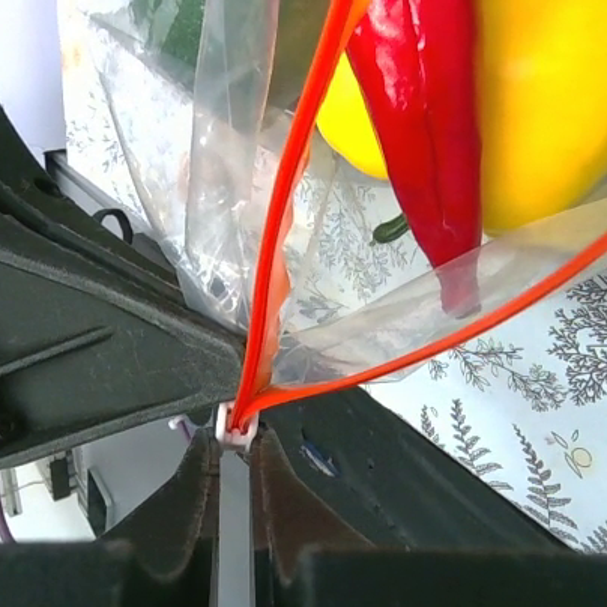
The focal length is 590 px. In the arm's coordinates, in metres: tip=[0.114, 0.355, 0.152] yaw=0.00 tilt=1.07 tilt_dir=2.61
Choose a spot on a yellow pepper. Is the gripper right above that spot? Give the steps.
Yellow pepper: at (568, 68)
Going straight down, the gripper lands at: (552, 341)
Offset right in the image ≈ 0.039 m
Offset up in the image ≈ 0.085 m
Image right, in the arm's axes = (cos(yaw), sin(yaw)) = (cos(0.00), sin(0.00)) = (1.000, 0.000)
Image up, in the arm's axes = (-sin(yaw), cos(yaw)) = (0.000, 1.000)
Move = offset right × image right + offset up × image up = 0.039 × (1.000, 0.000) + 0.085 × (0.000, 1.000) = (0.039, 0.085) m
New position = tip + move = (0.114, 0.355) + (0.039, 0.085) = (0.153, 0.440) m
Length of the move = √(0.039² + 0.085²) = 0.094 m
Lined up (within 0.02 m)? 0.094 ≥ 0.02, so no
